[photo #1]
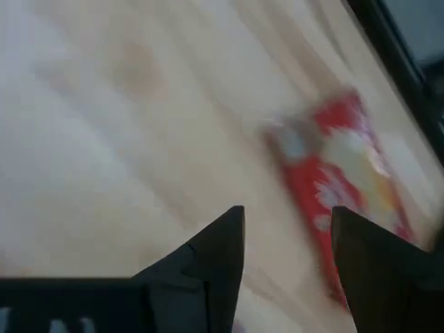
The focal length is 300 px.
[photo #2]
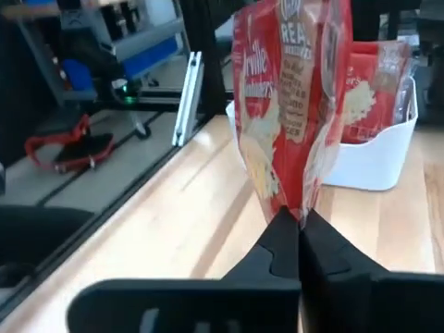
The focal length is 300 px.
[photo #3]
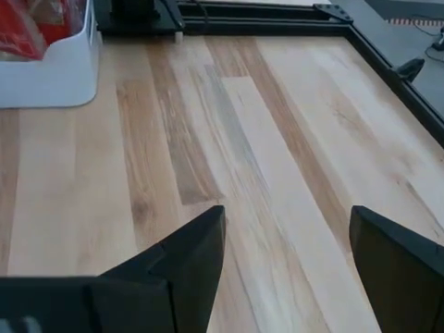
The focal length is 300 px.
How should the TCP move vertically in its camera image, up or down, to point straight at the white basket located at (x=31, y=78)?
up
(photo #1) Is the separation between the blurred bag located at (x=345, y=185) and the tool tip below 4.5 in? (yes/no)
no
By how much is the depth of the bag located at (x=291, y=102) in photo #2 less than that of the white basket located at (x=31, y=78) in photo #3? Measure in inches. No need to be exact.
7
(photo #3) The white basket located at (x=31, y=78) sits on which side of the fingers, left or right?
left
